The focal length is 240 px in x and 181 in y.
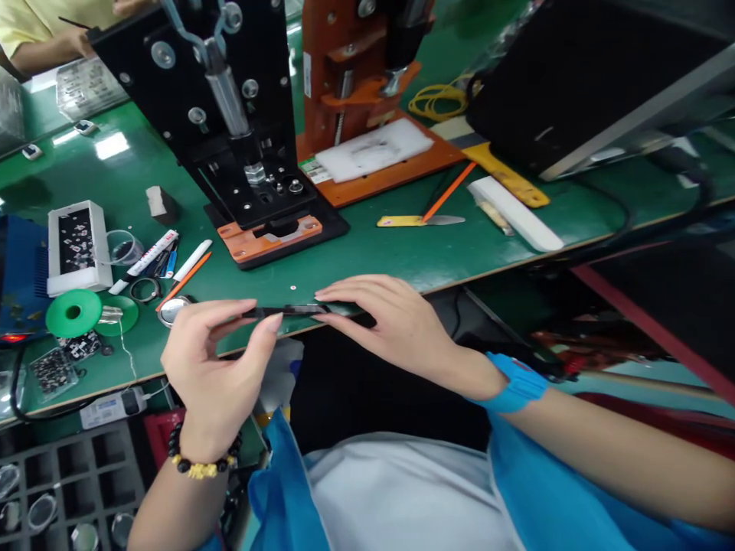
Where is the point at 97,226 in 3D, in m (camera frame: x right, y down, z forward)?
(-0.381, -0.101, 0.227)

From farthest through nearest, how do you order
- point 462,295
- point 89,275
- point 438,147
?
point 462,295 > point 438,147 > point 89,275

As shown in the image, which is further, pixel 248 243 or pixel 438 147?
pixel 438 147

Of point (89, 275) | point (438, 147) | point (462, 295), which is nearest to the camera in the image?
point (89, 275)

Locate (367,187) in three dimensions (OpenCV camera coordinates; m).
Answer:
(-0.002, -0.143, 0.327)

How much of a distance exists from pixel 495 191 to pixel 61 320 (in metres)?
0.530

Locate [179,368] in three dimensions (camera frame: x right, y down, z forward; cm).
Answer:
(-11.5, 8.4, 12.3)

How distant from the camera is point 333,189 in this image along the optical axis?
318 mm

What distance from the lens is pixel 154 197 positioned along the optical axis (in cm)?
25.3

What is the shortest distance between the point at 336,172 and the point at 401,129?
10.0cm

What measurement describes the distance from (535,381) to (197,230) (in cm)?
40.6

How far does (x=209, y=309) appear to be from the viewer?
0.137m

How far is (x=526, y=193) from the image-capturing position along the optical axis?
365 mm

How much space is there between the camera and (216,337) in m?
0.179

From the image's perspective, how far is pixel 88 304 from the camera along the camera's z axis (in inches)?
6.33

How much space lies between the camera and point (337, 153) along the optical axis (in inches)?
12.89

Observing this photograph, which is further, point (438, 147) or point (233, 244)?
point (438, 147)

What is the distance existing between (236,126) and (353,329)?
246mm

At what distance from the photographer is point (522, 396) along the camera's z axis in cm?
27.7

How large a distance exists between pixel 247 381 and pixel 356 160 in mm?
346

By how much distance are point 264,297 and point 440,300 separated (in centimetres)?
91.4

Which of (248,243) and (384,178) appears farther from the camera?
(384,178)

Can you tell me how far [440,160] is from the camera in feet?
1.172
